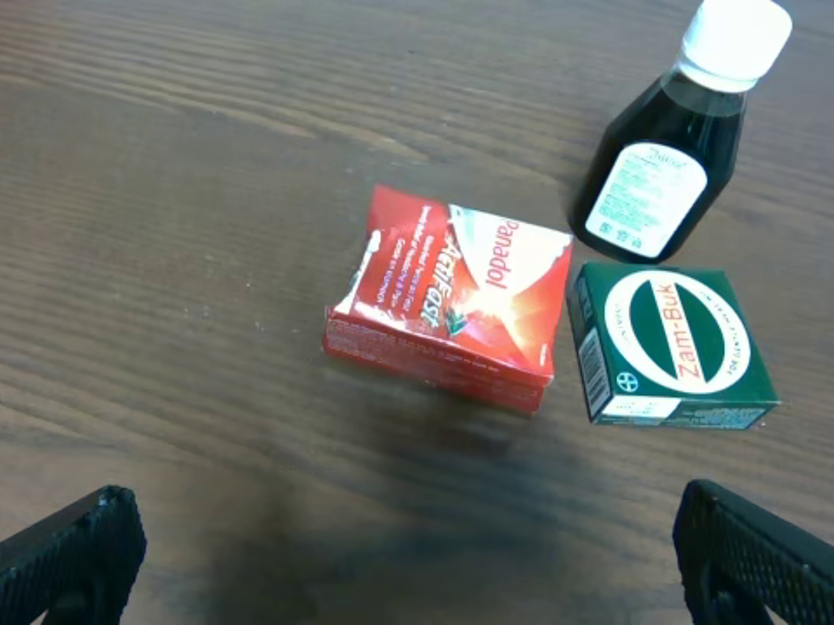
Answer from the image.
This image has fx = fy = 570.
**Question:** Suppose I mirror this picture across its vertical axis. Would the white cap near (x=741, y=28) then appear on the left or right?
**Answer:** left

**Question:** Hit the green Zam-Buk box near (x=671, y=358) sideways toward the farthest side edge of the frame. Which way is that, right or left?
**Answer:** left

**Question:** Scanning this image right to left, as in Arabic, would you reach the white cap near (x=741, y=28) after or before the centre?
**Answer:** before

